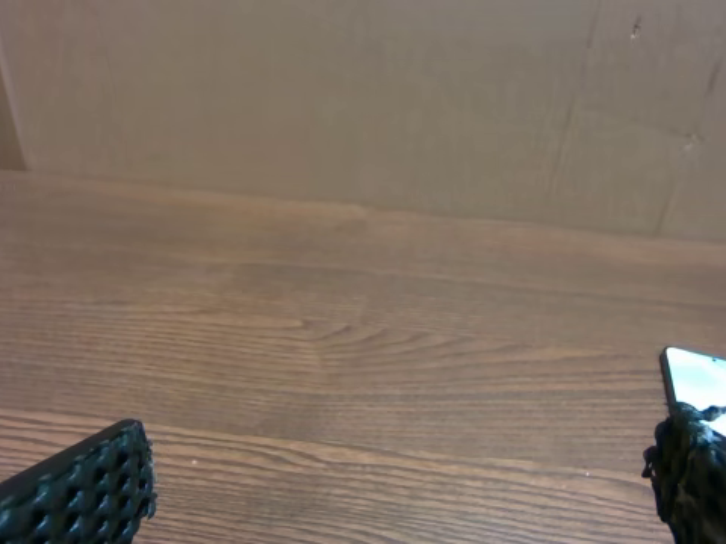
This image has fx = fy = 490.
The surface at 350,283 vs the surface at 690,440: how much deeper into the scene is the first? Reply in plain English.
The depth of the surface at 350,283 exceeds that of the surface at 690,440 by 377 mm.

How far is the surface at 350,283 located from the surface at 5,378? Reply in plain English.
In the real scene, the surface at 350,283 and the surface at 5,378 are separated by 265 mm, point to point.

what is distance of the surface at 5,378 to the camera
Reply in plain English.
From the viewpoint of this photo, the surface at 5,378 is 335 mm away.

